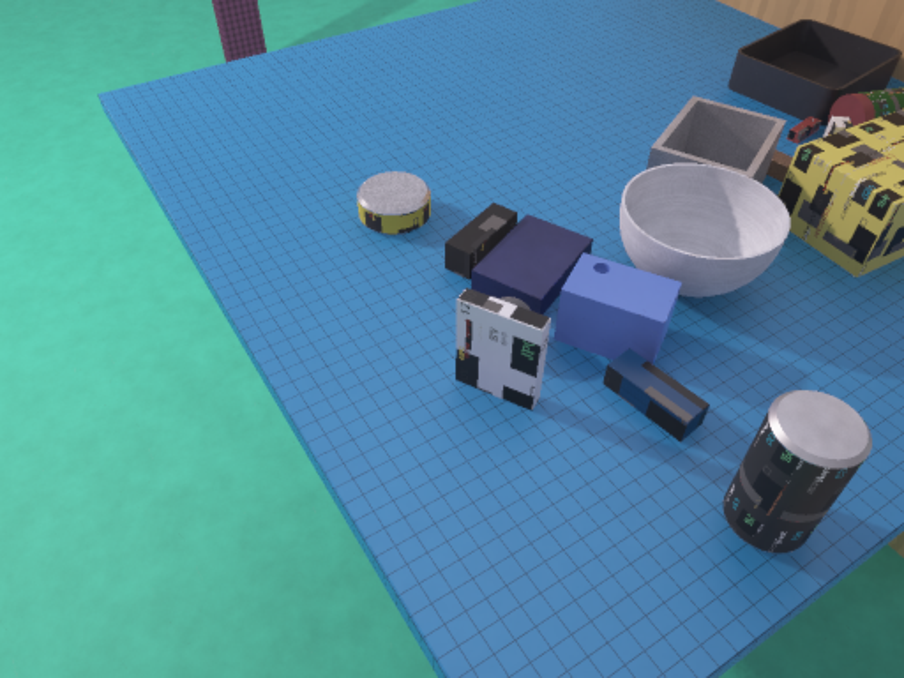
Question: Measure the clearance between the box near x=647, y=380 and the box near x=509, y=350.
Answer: Approx. 6.2 centimeters

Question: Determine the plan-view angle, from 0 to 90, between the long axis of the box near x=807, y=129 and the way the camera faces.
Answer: Approx. 48°

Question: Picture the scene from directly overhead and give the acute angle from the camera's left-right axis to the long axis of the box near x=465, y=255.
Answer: Approx. 54°

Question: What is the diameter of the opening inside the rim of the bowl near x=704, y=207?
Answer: Approx. 15.7 centimeters

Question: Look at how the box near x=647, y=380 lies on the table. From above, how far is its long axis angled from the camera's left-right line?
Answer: Approx. 49°

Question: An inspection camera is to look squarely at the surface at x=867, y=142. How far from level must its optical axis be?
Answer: Approx. 90°

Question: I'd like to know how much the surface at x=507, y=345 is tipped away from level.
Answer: Approx. 90°

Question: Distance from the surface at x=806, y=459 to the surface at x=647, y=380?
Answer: Approx. 18.1 centimeters

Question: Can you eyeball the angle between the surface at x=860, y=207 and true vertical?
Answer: Approx. 0°

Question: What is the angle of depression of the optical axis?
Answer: Approx. 46°

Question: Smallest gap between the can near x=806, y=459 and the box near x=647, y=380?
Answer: Approx. 5.5 centimeters

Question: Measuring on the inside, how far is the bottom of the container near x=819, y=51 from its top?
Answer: Approx. 5.0 centimeters

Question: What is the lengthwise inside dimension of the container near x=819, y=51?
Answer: Approx. 18.5 centimeters

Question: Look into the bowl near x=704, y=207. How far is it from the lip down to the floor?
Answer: Approx. 8.1 centimeters

